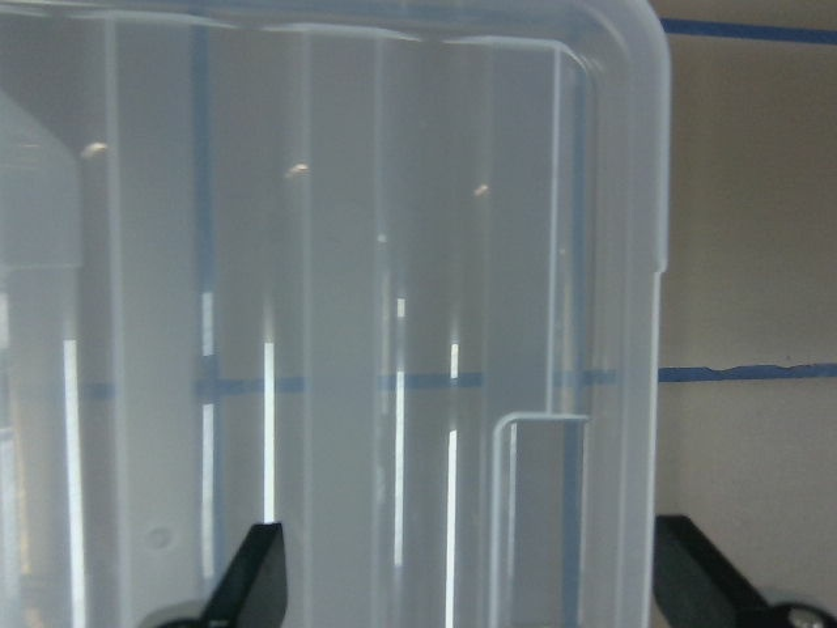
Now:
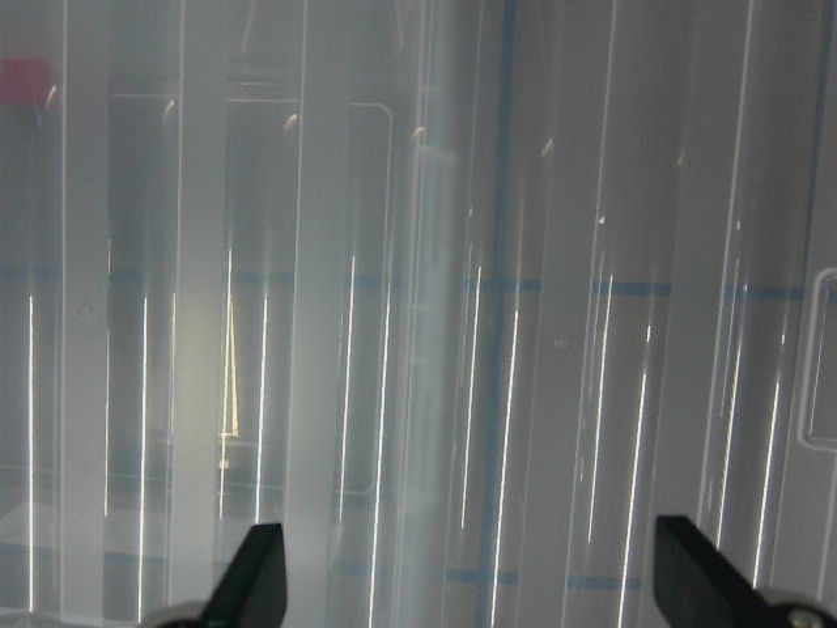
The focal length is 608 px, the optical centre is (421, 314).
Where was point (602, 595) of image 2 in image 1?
out of view
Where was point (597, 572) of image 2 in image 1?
out of view
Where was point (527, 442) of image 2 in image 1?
hidden
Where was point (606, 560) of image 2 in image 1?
out of view
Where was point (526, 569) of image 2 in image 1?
out of view
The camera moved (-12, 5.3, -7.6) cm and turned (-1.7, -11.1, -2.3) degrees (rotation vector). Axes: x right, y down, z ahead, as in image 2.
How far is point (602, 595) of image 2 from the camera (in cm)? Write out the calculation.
Same point in image 1: out of view, so can't triangulate
Estimated depth: about 49.7 cm
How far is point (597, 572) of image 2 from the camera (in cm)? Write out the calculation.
Same point in image 1: out of view, so can't triangulate
Estimated depth: about 49.6 cm
